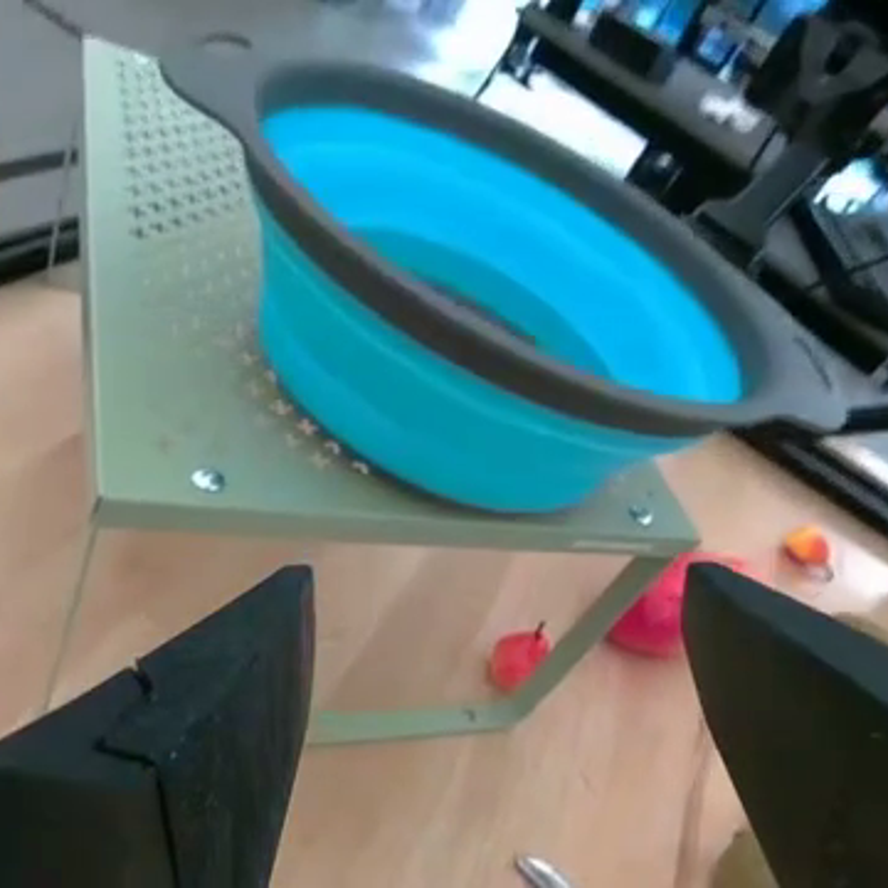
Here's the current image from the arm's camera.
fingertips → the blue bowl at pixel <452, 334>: 3.6 inches
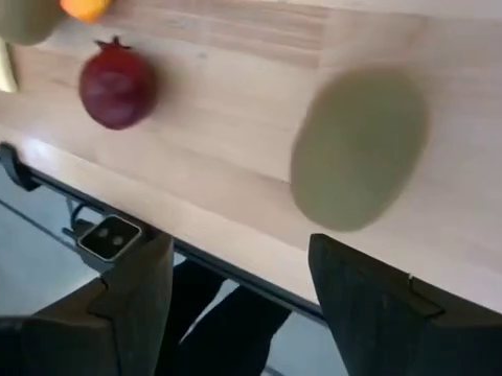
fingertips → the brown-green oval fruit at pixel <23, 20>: 7.9 inches
